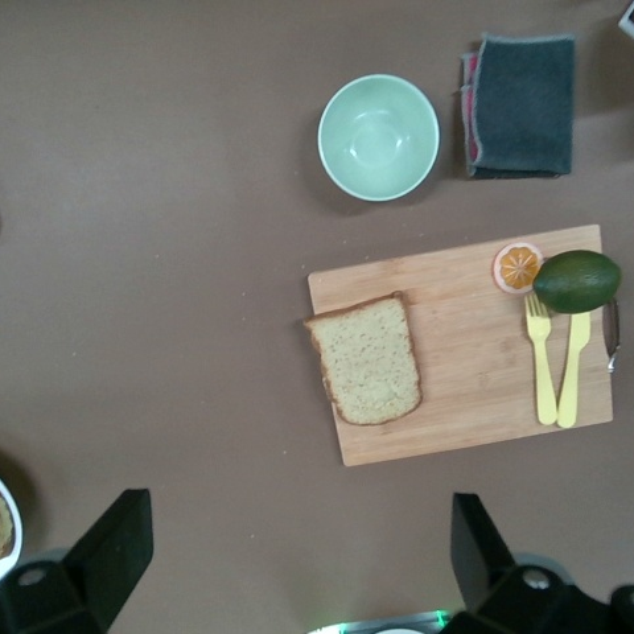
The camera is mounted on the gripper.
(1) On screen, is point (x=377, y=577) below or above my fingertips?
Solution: below
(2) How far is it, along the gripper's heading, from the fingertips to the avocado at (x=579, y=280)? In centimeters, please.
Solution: 36.0 centimeters
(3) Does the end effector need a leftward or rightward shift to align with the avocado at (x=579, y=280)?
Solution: right
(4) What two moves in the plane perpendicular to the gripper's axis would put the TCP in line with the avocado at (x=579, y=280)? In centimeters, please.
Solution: 25.7 centimeters to the right, 5.7 centimeters up
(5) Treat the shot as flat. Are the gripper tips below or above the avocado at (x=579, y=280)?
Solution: below
